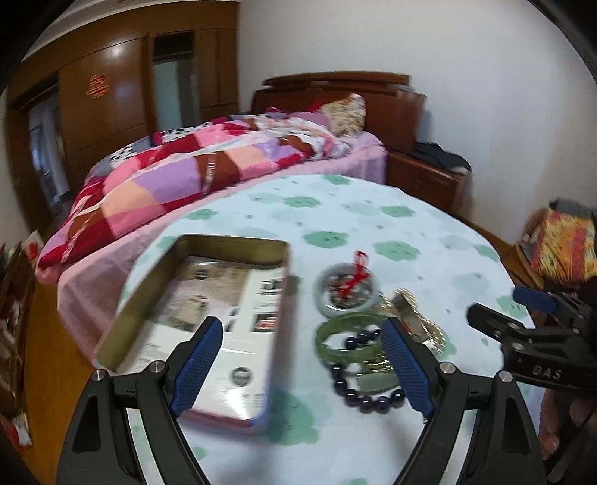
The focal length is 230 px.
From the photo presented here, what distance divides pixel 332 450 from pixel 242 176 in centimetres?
94.2

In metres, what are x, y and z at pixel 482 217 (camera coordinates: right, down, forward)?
(1.378, -0.301, 1.322)

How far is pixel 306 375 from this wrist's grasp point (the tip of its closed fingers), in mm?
88

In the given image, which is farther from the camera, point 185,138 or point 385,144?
point 385,144

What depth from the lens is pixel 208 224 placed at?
367 mm

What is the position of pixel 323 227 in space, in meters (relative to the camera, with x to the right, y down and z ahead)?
(0.036, -0.047, 0.365)

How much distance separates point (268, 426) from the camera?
0.142 m

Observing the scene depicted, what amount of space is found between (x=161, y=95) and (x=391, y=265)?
4110 mm

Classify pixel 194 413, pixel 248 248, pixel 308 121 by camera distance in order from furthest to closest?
1. pixel 308 121
2. pixel 248 248
3. pixel 194 413

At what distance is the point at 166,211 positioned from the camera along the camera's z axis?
70.5 centimetres

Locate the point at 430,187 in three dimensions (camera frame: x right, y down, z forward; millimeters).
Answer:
(818, -439, 1241)

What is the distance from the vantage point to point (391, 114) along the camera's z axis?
1308mm

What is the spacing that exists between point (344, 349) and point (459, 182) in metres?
1.372

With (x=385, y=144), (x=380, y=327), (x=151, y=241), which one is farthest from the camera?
(x=385, y=144)

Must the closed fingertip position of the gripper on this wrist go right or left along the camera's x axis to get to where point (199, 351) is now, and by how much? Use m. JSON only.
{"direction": "left", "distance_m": 0.041}

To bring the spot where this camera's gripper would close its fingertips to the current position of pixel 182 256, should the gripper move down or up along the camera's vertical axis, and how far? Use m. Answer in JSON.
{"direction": "up", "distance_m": 0.036}

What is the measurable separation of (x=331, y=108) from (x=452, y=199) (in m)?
1.112

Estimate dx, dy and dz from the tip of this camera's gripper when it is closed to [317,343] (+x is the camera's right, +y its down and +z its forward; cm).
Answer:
(1.5, 4.2, 6.4)

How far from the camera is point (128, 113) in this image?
1.821m

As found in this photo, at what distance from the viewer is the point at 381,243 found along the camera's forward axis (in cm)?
33.4

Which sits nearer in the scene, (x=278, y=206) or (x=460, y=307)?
(x=460, y=307)

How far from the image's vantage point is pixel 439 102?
1159mm

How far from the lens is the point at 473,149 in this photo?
1154 millimetres

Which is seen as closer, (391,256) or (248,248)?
(248,248)

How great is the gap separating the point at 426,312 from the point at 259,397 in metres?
0.199

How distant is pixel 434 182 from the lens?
1203 millimetres

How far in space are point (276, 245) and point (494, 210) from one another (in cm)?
177.1
